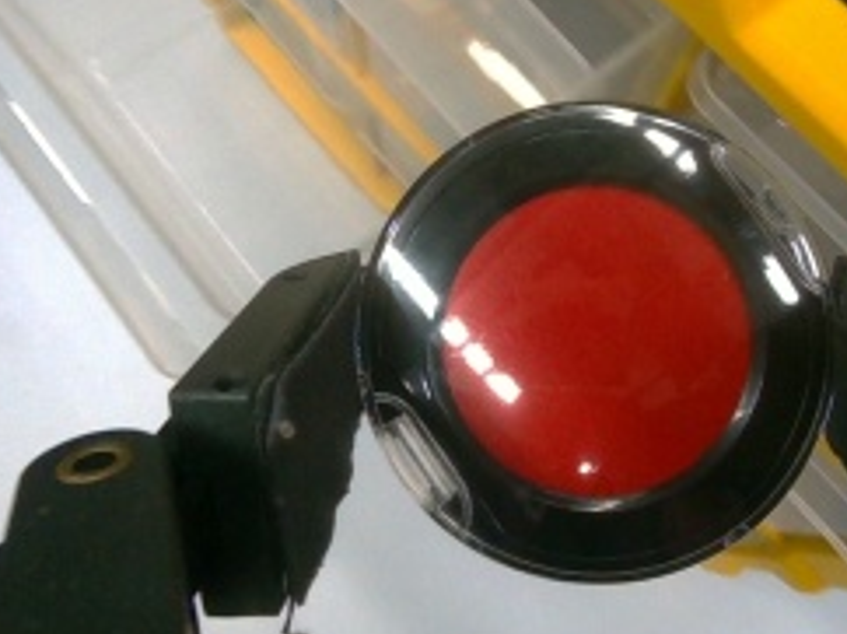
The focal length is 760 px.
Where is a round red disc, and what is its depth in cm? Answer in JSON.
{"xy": [600, 338], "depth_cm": 8.3}
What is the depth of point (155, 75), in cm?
43.6
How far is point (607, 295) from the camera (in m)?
0.083
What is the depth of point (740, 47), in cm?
11.3
